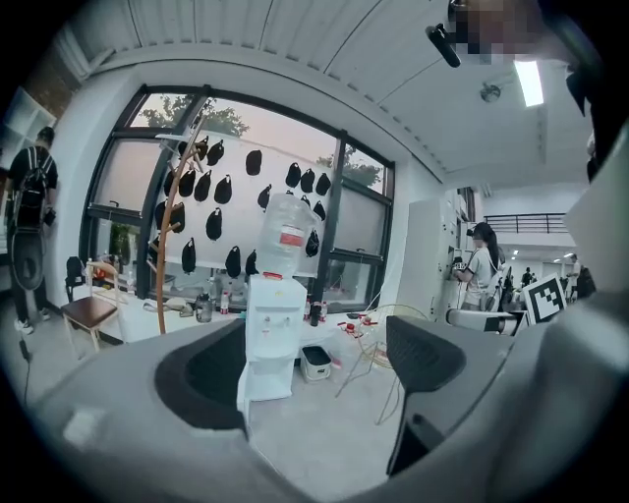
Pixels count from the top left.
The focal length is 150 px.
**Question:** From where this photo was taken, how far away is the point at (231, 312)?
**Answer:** Somewhere near 116.2cm.

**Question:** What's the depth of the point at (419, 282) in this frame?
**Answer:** It's 144.7cm away.

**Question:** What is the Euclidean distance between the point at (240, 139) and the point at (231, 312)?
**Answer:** Estimated: 163.5cm.

